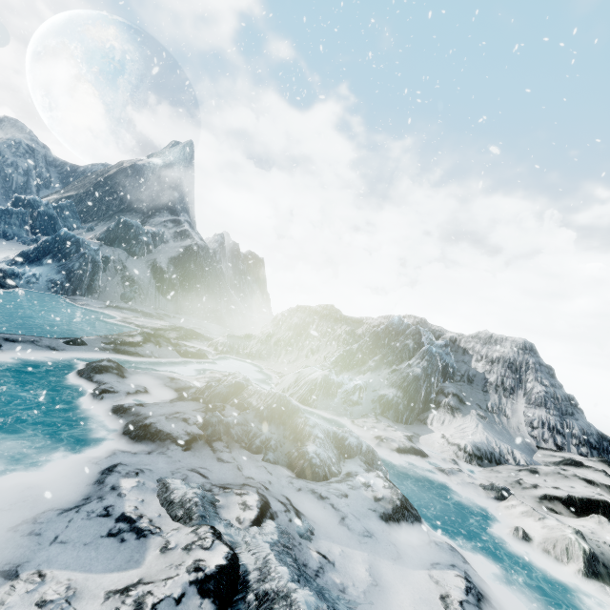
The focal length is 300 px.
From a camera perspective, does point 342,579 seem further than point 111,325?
No

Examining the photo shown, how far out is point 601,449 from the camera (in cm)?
1299

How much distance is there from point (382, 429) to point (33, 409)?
403 inches

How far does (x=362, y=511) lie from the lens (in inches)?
221

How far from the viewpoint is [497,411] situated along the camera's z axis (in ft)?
47.1

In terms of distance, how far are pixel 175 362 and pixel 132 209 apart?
47146 millimetres

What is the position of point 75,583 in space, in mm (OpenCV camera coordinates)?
(-2167, 2635, 2883)

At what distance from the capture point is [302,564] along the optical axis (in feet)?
12.8

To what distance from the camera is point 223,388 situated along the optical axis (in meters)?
8.41

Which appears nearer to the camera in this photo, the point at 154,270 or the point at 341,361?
the point at 341,361

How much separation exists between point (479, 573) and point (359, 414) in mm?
7543

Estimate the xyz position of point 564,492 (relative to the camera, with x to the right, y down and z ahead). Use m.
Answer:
(6.83, 4.93, 8.02)

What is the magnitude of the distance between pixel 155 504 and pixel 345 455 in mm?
4576

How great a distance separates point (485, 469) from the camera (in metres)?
10.2

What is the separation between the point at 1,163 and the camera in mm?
67375

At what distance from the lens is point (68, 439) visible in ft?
19.2

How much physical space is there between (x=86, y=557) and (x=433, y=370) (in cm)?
1518

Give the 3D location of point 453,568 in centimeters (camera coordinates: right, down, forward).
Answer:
(229, 407, 471)

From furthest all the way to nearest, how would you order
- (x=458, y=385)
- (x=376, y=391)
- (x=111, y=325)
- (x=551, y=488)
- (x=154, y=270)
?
(x=154, y=270) → (x=111, y=325) → (x=458, y=385) → (x=376, y=391) → (x=551, y=488)

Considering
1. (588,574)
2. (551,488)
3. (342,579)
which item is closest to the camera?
(342,579)

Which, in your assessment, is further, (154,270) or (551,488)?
(154,270)

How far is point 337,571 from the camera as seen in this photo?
13.2ft

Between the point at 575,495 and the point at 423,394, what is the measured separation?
273 inches
